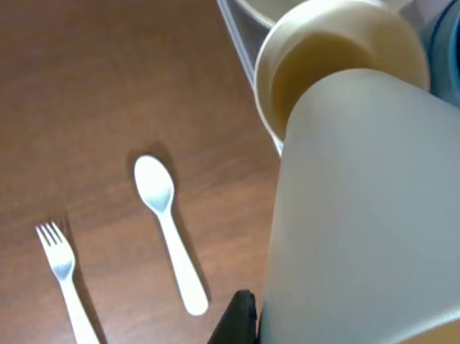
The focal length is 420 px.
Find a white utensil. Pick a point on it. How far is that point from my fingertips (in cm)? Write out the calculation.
Where the fingertips would meet: pixel (262, 311), depth ≈ 9.5 cm
White utensil: pixel (153, 178), depth ≈ 39.0 cm
Forward = object depth − fingertip depth = 39.0 − 9.5 = 29.5 cm
Right of the fingertips ≈ -10.5 cm
Down from the fingertips ≈ -2.1 cm
Straight-line distance = √(forward² + right² + down²) = √(29.5² + (-10.5)² + (-2.1)²) = 31.4 cm
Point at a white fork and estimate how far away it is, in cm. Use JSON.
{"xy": [53, 239], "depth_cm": 40.1}
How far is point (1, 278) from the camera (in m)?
0.409
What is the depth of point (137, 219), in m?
0.402
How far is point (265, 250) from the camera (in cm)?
40.3
